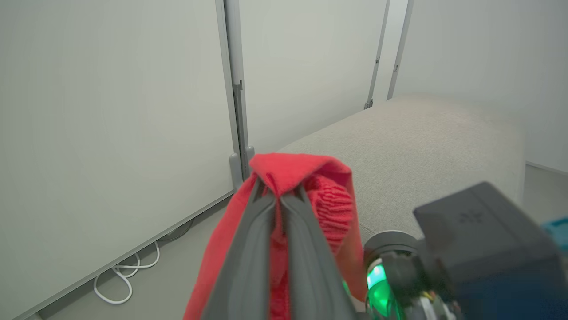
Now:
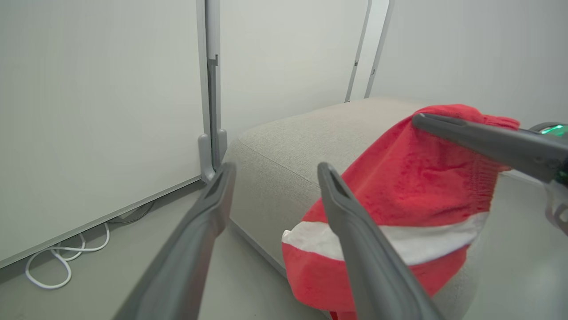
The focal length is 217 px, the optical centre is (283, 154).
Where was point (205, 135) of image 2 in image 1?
[235, 154]
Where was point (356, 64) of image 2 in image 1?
[377, 61]
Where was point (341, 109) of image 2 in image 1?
[364, 119]
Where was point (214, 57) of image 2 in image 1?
[238, 82]
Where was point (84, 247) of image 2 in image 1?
[139, 264]
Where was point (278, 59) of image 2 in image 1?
[298, 72]
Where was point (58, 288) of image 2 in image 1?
[123, 303]
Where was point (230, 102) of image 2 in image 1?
[255, 121]
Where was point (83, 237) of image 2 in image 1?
[138, 255]
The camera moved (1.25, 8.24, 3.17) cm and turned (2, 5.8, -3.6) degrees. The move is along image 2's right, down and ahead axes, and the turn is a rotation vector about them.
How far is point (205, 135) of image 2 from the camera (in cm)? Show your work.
Match in image 1: (235, 154)
Lens distortion: small
Corrected for the turn = (235, 154) rotated by (-2, -5.8, 3.6) degrees = (211, 158)
Shift in y = 158 - 135 = 23 px
Pixels from centre = 158 - 154 = 4 px
Depth = (focal length * move down - pixels from centre * move ahead) / shift = (217 * 8.24 - 4 * 3.17) / 23 = (1788.08 - 12.68) / 23 = 1775.4 / 23 = 77.2 cm
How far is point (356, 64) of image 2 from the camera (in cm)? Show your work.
Match in image 1: (377, 61)
Lens distortion: small
Corrected for the turn = (377, 61) rotated by (-2, -5.8, 3.6) degrees = (356, 78)
Shift in y = 78 - 64 = 14 px
Pixels from centre = 78 - 154 = -76 px
Depth = (focal length * move down - pixels from centre * move ahead) / shift = (217 * 8.24 - (-76) * 3.17) / 14 = (1788.08 - (-240.92)) / 14 = 2029 / 14 = 144.9 cm
